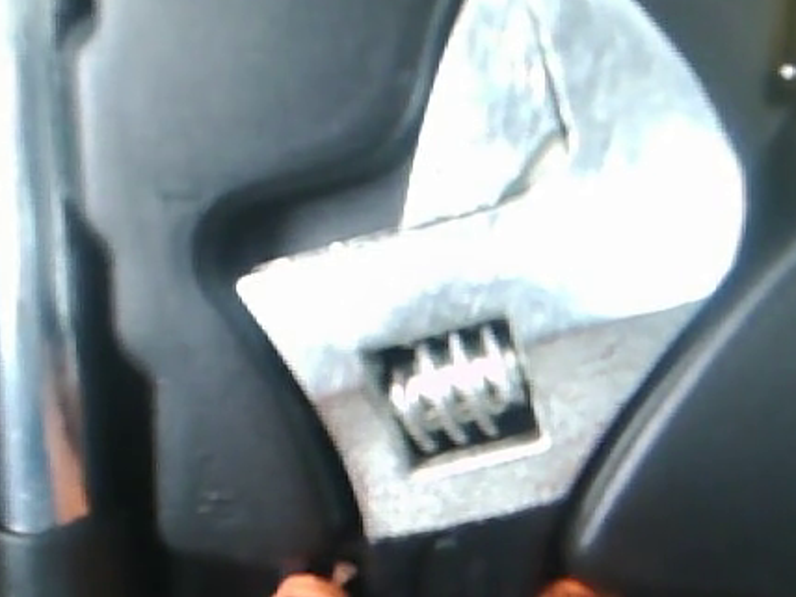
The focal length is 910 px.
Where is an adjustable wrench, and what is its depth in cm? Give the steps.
Pixel: (482, 328)
Edge pixels: (344, 462), (670, 44)
Size in pixels = sqrt((670 - 344)^2 + (462 - 44)^2) = 530 px
True size ≈ 5.3 cm
Depth = focal length * true size / size in pixels = 910 * 5.3 / 530 = 9.1 cm
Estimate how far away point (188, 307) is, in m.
0.093
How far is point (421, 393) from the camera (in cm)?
9.6
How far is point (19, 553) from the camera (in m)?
0.105
